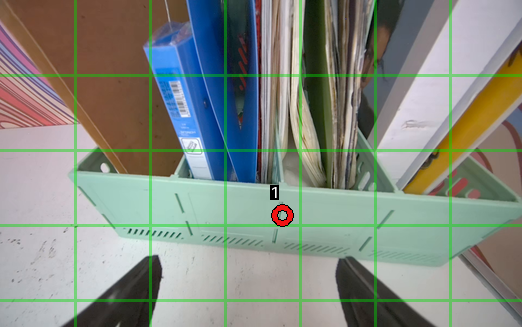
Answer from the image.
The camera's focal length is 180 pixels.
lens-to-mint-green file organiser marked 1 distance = 14.9 cm
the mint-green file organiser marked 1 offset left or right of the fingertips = right 2.2 cm
